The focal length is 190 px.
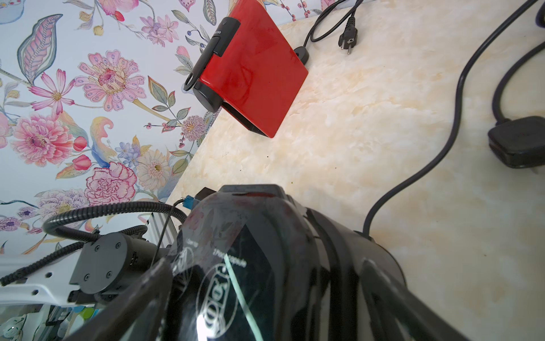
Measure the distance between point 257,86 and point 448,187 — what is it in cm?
34.0

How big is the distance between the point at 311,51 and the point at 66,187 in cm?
77.0

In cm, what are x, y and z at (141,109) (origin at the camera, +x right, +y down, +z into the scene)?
(-39.2, -15.8, 60.0)

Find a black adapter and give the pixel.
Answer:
(519, 141)

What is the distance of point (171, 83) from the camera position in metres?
0.628

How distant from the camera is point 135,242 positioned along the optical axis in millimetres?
223

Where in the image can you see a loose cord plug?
[348,40]

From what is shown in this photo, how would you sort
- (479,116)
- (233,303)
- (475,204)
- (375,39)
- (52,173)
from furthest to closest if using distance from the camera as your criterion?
1. (52,173)
2. (375,39)
3. (479,116)
4. (475,204)
5. (233,303)

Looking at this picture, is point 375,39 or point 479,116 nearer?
point 479,116

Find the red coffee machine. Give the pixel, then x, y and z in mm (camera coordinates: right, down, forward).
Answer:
[253, 74], at (-25, -168, 386)

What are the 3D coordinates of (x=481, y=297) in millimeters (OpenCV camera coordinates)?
(207, 120, 183)

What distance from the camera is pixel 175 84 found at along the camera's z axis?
63.6 cm

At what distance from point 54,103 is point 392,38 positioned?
0.788m

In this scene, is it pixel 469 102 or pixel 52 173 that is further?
pixel 52 173

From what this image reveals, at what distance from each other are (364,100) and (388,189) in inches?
6.27

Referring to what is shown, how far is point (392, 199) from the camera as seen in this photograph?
257 millimetres

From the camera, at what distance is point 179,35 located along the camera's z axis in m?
0.601

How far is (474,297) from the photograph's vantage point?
186 millimetres

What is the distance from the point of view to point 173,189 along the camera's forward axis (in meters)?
0.735

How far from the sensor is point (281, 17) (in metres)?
0.661
